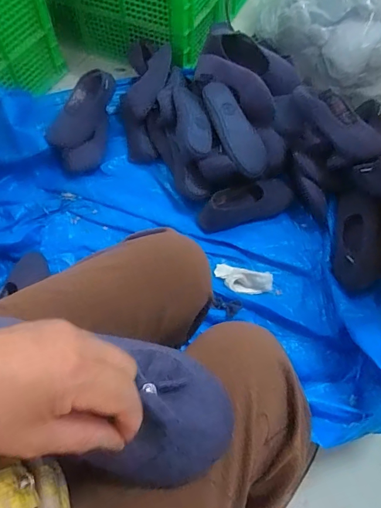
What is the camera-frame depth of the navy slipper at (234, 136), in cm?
94.5
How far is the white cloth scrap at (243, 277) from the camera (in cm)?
87.8
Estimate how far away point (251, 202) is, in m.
0.942
